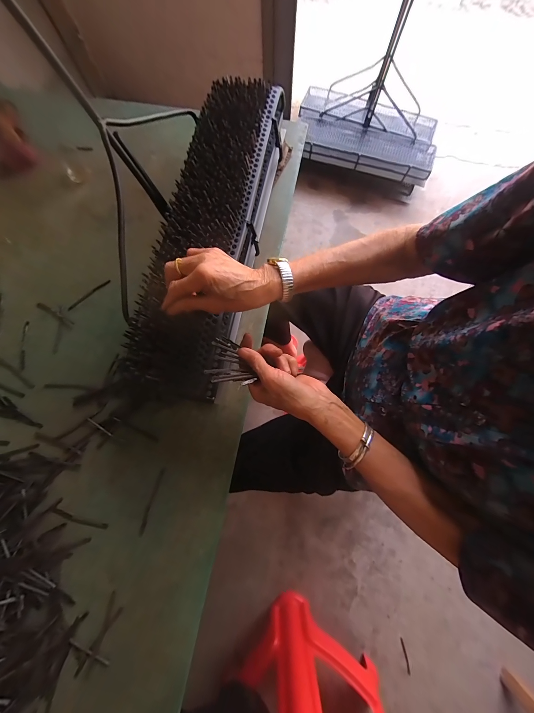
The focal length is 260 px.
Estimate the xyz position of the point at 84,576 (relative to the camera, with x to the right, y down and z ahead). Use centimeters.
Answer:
(-28.0, 33.8, 39.7)

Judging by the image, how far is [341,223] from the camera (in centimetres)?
123.6

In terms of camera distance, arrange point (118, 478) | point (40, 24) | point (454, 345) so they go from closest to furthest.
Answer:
1. point (454, 345)
2. point (118, 478)
3. point (40, 24)

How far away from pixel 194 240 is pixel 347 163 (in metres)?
1.22

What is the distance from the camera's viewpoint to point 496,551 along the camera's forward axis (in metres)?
0.24

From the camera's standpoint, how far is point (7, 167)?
579mm

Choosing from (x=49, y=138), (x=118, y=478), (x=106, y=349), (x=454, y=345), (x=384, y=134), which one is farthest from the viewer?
(x=384, y=134)

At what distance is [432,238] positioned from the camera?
1.013 ft

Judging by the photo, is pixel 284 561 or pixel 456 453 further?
pixel 284 561

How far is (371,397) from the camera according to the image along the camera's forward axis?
15.43 inches

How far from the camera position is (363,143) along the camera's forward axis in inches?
45.03

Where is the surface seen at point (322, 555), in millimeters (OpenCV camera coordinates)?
(200, 712, 927)

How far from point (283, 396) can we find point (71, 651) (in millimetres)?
477

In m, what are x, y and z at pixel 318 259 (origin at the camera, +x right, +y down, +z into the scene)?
(0.070, -0.131, 0.351)

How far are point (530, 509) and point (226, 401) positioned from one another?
38.1 centimetres

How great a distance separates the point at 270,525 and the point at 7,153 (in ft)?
4.17

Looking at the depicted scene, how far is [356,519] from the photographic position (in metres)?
0.98

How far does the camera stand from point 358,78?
50.82 inches

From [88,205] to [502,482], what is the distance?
81.7 cm

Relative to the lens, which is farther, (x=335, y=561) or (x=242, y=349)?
(x=335, y=561)

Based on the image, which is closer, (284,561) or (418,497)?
(418,497)

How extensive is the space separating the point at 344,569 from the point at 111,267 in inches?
46.08

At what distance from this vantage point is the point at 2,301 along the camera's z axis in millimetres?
519
